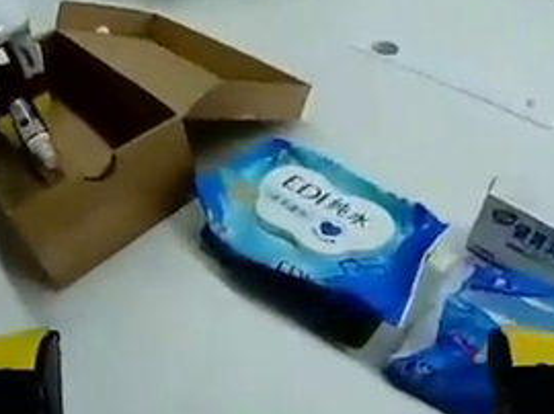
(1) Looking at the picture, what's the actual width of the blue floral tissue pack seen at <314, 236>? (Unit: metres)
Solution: 0.116
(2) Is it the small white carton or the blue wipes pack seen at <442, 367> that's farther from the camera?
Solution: small white carton
